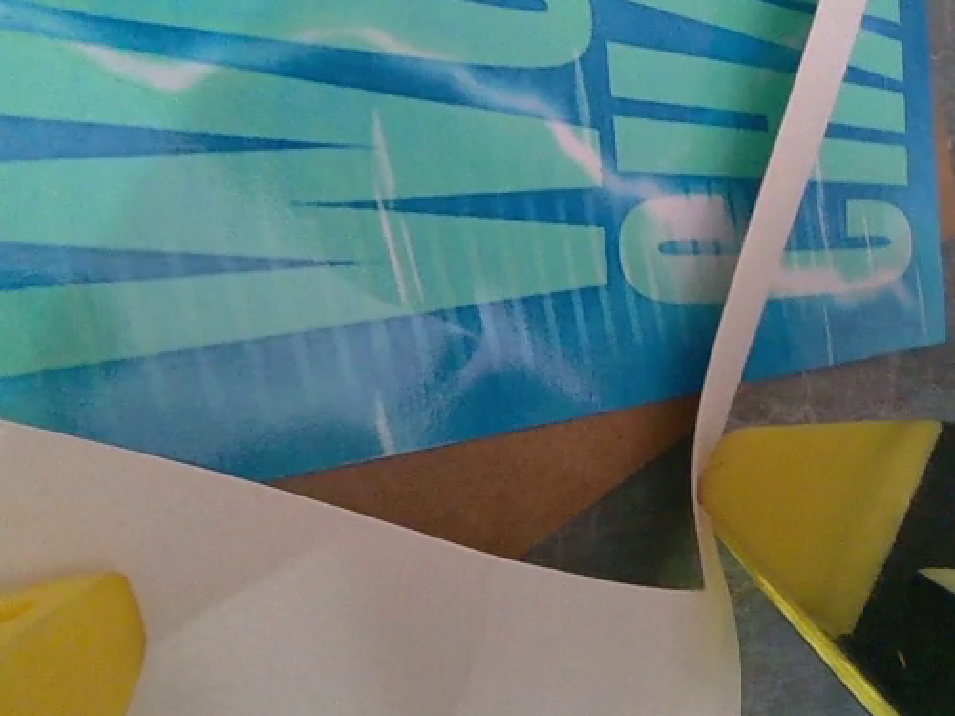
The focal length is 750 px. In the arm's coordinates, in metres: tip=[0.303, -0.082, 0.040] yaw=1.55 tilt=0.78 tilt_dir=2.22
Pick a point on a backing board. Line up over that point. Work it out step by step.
Backing board: at (510, 476)
Going straight down, the gripper lands at: (418, 560)
Gap right in the picture: about 0.019 m
Gap up in the picture: about 0.010 m
Picture right, in the arm's axes = (cos(yaw), sin(yaw)) = (cos(1.55), sin(1.55)) = (0.021, 1.000)
Picture up, in the arm's axes = (-sin(yaw), cos(yaw)) = (-1.000, 0.021)
Move = gap right * picture right + gap up * picture up = 0.019 * (0.021, 1.000) + 0.010 * (-1.000, 0.021) = (-0.010, 0.019) m
Target = tip + move = (0.303, -0.082) + (-0.010, 0.019) = (0.293, -0.063) m
Length of the move = sqrt((-0.010)^2 + 0.019^2) = 0.021 m
Lined up before the move (within 0.02 m)? 0.021 >= 0.02, so no
